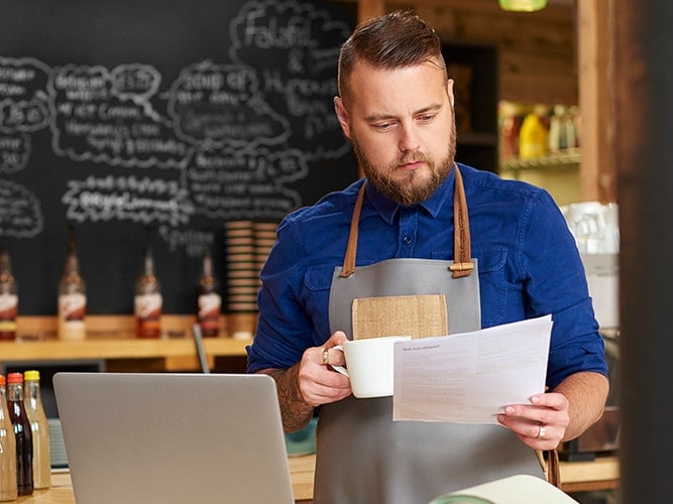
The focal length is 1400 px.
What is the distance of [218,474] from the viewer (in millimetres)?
1620

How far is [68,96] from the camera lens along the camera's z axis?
5.18 metres

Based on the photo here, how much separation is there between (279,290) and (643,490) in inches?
51.8

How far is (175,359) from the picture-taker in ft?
15.7

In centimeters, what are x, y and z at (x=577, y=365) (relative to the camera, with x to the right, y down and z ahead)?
(34, 16, 200)

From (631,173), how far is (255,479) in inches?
30.9

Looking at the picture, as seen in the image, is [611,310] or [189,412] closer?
[189,412]

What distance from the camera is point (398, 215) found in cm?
214

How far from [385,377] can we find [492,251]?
1.19ft

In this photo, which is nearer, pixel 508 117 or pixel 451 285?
pixel 451 285

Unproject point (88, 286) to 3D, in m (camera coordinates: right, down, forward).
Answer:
(-0.92, 0.13, 5.17)

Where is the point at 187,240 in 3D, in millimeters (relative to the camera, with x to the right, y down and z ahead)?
(-572, -45, 5355)

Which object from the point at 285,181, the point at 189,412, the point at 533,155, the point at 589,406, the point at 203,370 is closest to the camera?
the point at 189,412

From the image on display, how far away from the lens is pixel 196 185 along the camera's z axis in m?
5.40

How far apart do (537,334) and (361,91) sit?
588 mm

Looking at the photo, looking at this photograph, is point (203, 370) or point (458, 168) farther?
point (203, 370)

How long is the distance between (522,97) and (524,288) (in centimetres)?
428

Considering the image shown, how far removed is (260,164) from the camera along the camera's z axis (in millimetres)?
5548

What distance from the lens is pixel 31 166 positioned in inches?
201

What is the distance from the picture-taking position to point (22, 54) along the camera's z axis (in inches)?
201

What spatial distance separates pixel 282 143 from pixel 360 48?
3.60m

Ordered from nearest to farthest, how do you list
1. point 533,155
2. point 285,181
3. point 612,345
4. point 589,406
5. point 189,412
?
point 189,412, point 589,406, point 612,345, point 285,181, point 533,155

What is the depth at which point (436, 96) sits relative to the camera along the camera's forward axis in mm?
2000
